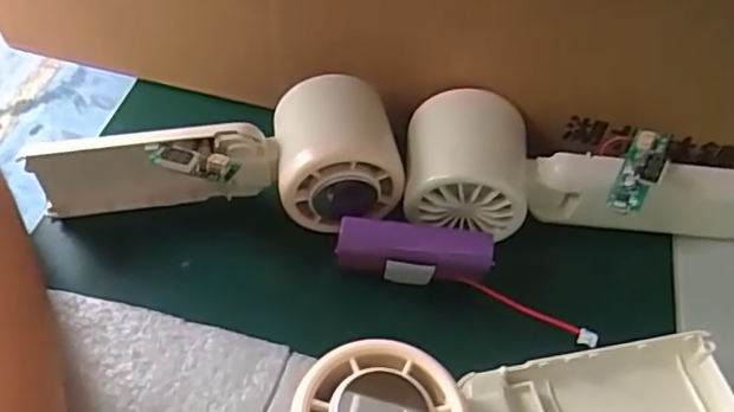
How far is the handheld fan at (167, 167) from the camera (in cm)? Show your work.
Edges: (47, 213), (391, 132)
Physical size ≈ 16.1 cm
Size in the image = √((391 - 47)² + (213 - 132)²) = 353 px
Focal length ≈ 680 px
Depth = focal length · physical size / size in the image = 680 · 16.1 / 353 = 31.0 cm
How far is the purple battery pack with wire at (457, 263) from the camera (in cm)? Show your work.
Edges: (334, 251), (599, 338)
Physical size ≈ 12.2 cm
Size in the image = √((599 - 334)² + (338 - 251)²) = 279 px
Depth = focal length · physical size / size in the image = 680 · 12.2 / 279 = 29.7 cm
